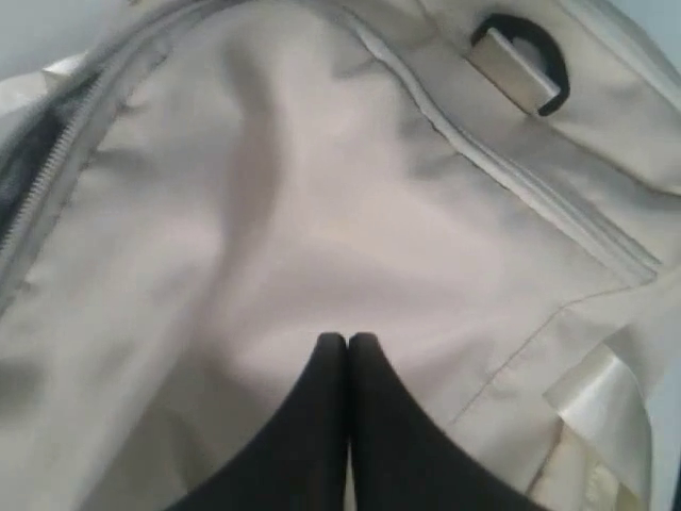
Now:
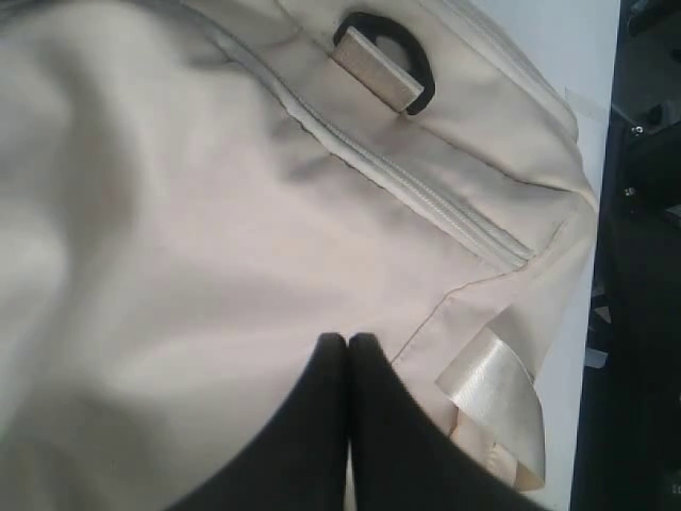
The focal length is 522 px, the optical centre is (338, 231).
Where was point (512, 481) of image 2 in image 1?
[613, 507]
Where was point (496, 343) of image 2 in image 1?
[612, 361]
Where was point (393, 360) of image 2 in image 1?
[499, 368]
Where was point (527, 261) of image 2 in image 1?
[656, 274]
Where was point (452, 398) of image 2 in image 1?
[560, 413]
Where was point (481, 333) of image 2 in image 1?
[597, 349]
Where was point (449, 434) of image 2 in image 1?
[552, 449]
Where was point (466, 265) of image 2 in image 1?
[590, 275]
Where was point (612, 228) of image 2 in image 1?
out of view
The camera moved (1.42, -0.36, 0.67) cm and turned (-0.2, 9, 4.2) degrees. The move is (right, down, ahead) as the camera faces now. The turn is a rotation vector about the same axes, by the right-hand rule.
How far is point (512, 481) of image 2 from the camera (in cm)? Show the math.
In image 1: (613, 507)
Lens distortion: small
With the camera's turn undone = (613, 507) rotated by (0.2, -9, -4.2) degrees = (533, 469)
Disparity in x = 533 - 512 = 21 px
Pixels from centre = 533 - 338 = 195 px
Depth = (focal length * move right - pixels from centre * move ahead) / disparity = (522 * 1.42 - 195 * 0.67) / 21 = (741.24 - 130.65) / 21 = 610.59 / 21 = 29.1 cm
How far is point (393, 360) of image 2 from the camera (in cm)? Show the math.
In image 1: (499, 368)
Lens distortion: small
With the camera's turn undone = (499, 368) rotated by (0.2, -9, -4.2) degrees = (422, 352)
Disparity in x = 422 - 393 = 29 px
Pixels from centre = 422 - 338 = 84 px
Depth = (focal length * move right - pixels from centre * move ahead) / disparity = (522 * 1.42 - 84 * 0.67) / 29 = (741.24 - 56.28) / 29 = 684.96 / 29 = 23.6 cm
